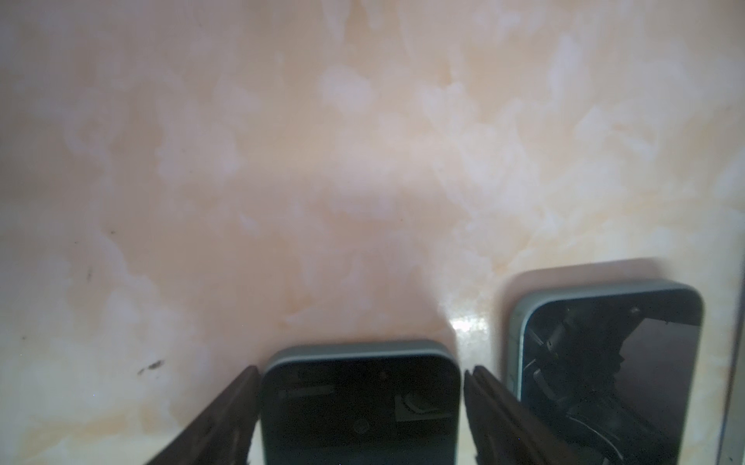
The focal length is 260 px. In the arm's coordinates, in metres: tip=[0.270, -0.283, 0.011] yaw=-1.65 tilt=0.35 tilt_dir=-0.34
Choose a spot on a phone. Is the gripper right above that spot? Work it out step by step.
Phone: at (355, 402)
Going straight down, the gripper lands at: (360, 383)
Offset right in the image ≈ -0.003 m
Offset up in the image ≈ -0.005 m
Image right, in the arm's axes = (cos(yaw), sin(yaw)) = (cos(-1.65), sin(-1.65)) = (-0.079, -0.997)
Image up, in the arm's axes = (-sin(yaw), cos(yaw)) = (0.997, -0.079)
Move = offset right · image right + offset up · image up = -0.003 · (-0.079, -0.997) + (-0.005) · (0.997, -0.079) = (-0.005, 0.003) m
Goal = tip + move = (0.270, -0.283) + (-0.005, 0.003) = (0.265, -0.280) m
Distance to move = √((-0.005)² + 0.003²) = 0.006 m
Lined up (within 0.02 m)? 0.006 < 0.02, so yes
